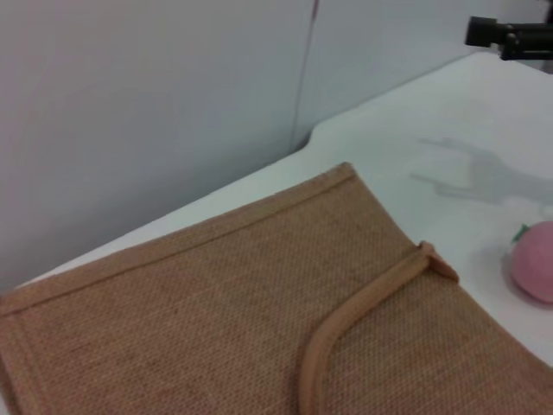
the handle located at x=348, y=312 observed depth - 10.3 inches
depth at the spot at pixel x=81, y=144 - 12.8 inches
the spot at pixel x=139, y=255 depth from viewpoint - 10.4 inches
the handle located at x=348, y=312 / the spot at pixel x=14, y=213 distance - 7.9 inches
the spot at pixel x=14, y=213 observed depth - 12.2 inches
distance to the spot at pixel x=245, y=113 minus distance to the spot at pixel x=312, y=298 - 5.8 inches
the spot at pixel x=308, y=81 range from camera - 17.9 inches
